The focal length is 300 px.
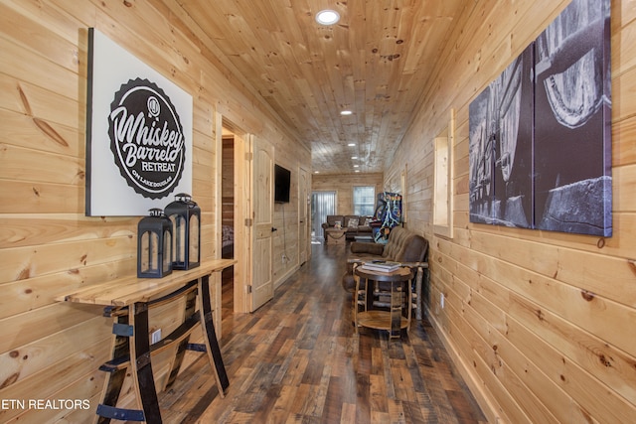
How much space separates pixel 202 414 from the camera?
5.69 ft

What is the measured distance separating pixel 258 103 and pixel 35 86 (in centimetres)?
263

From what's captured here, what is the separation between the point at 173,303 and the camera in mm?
2146

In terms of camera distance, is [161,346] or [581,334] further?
[161,346]

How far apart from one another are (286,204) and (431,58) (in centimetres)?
314

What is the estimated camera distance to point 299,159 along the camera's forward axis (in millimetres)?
5820

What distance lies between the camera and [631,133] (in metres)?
0.82

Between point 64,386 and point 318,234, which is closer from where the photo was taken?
point 64,386

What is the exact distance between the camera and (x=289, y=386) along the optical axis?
6.63 ft

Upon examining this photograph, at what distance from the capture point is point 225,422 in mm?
1673

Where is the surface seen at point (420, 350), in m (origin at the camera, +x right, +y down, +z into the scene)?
(0.87, 1.17, 2.54)

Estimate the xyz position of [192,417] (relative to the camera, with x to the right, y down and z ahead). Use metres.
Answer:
(-0.72, 1.17, 1.71)

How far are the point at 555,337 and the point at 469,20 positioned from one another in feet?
6.59

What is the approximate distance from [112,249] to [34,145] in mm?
615

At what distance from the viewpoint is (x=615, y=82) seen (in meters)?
0.87

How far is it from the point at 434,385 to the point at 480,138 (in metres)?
1.63

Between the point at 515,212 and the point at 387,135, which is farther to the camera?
the point at 387,135

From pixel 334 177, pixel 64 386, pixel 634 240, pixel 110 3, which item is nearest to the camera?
pixel 634 240

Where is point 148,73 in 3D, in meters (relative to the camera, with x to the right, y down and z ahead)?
(-1.02, -0.83, 1.80)

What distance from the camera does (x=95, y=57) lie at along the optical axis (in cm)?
146

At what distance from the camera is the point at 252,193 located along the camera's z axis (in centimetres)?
346

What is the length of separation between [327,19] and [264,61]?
2.74ft

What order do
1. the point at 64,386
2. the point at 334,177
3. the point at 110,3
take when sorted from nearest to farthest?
the point at 64,386, the point at 110,3, the point at 334,177
